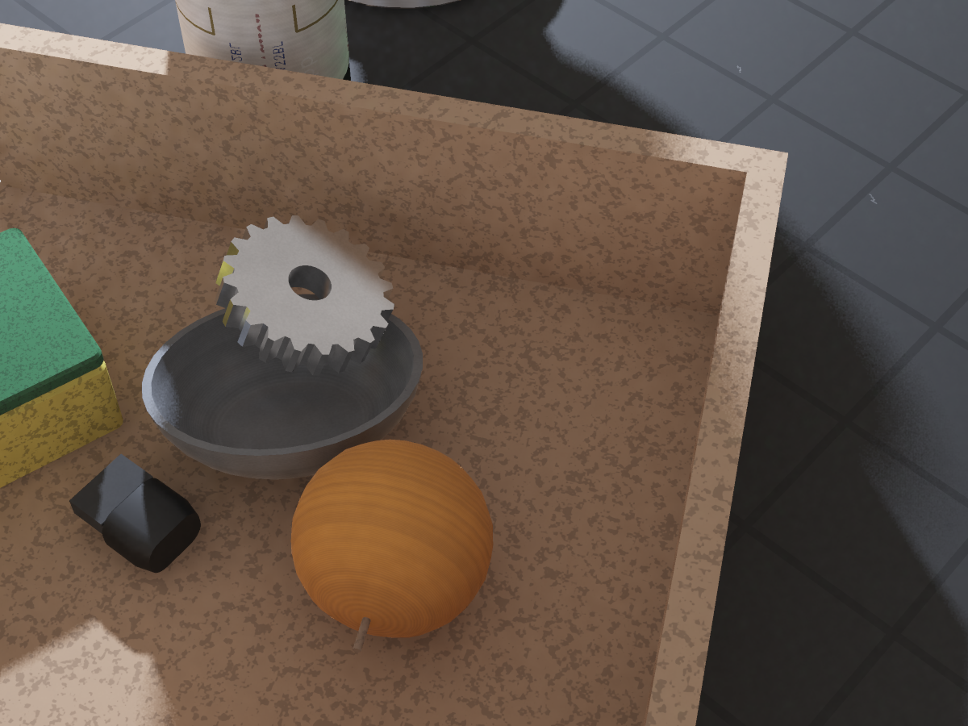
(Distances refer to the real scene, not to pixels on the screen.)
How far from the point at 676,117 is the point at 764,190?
13.7 cm

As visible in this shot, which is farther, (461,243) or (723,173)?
(461,243)

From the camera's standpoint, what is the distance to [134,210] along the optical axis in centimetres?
57.3

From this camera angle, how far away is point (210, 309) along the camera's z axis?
54.4cm

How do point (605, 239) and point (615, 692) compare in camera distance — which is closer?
point (615, 692)

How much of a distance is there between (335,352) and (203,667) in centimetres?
10.7

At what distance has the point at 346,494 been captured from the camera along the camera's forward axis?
42.7 cm

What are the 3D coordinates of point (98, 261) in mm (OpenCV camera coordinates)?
(-142, -37, 557)

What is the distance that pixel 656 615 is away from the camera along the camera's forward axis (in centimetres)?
46.9

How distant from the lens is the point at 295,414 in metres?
0.505

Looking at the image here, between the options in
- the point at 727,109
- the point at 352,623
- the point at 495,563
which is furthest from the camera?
the point at 727,109

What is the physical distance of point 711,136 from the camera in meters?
0.603

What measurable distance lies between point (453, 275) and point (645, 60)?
14.5cm

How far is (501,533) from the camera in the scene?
1.596ft

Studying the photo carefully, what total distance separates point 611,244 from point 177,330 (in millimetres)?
157

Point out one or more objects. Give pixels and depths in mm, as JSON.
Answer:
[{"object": "bowl", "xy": [274, 400], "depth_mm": 512}, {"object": "plug", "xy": [137, 515], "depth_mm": 470}]

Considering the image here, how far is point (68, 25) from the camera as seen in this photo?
644mm

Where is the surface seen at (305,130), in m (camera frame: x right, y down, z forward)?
(-0.061, -0.080, 0.518)
